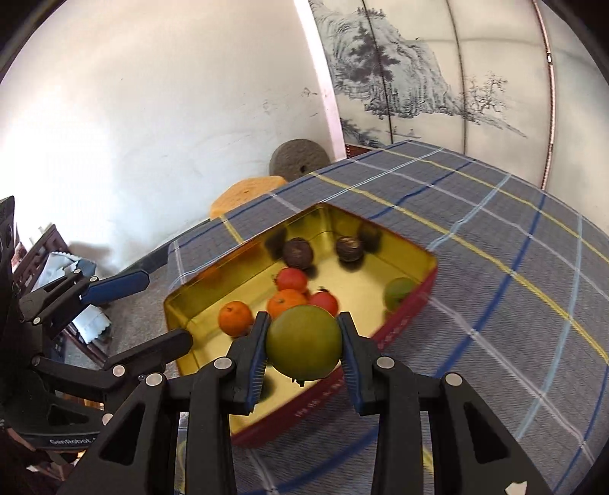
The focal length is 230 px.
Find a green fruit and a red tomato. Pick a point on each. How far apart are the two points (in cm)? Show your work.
Green fruit: pixel (305, 337), depth ≈ 9.5 cm
Red tomato: pixel (324, 299), depth ≈ 20.8 cm
Difference in the image plane ≈ 1.8 cm
Depth difference = 20.8 − 9.5 = 11.3 cm
Total distance = √(difference in the image plane² + depth difference²) = √(1.8² + 11.3²) = 11.4 cm
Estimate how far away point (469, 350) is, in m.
0.158
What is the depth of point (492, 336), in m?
0.156
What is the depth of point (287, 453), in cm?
13.4
